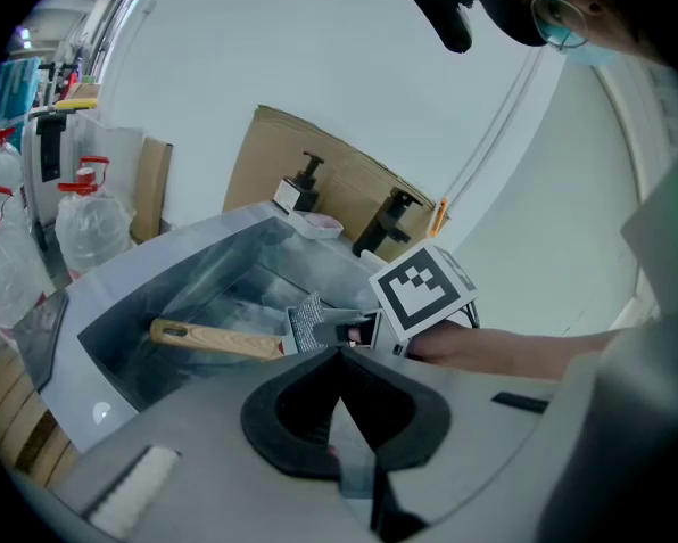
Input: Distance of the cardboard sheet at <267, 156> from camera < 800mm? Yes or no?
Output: Yes
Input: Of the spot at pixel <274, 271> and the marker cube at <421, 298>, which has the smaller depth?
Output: The marker cube at <421, 298>
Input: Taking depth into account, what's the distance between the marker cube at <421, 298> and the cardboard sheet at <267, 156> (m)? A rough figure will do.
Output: 0.51m
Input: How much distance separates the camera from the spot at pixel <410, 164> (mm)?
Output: 382mm
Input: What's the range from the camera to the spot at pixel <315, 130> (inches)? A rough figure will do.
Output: 14in
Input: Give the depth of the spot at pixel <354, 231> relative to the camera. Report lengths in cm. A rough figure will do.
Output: 46cm
